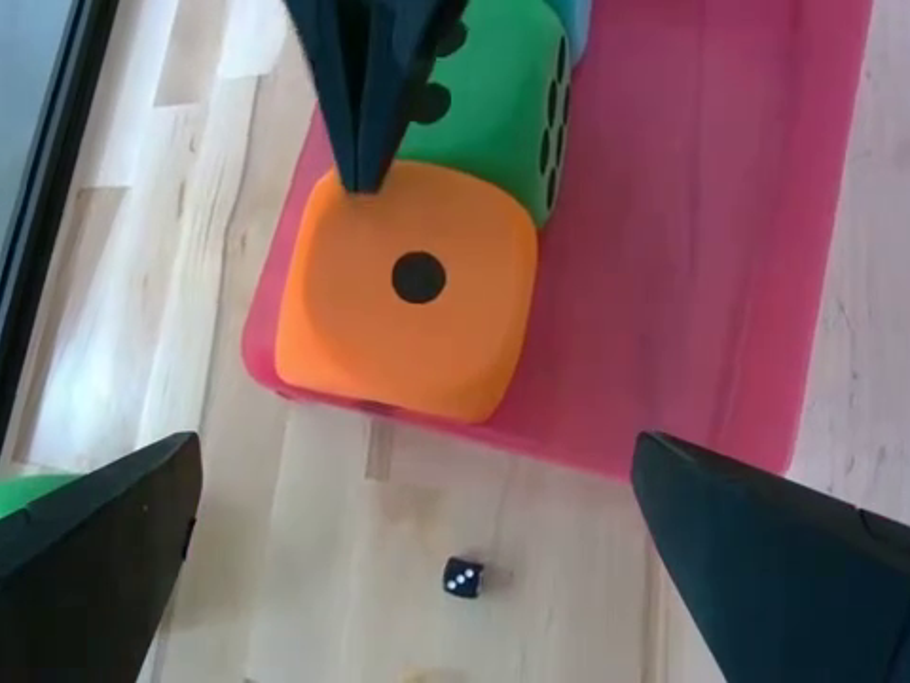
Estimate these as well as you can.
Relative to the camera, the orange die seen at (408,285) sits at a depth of 0.198 m.
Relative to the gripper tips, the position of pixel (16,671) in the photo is lower.
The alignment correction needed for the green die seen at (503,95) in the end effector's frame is 0.037 m to the right and 0.064 m up.
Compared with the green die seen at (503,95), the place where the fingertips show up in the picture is lower.
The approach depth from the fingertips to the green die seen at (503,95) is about 0.129 m.
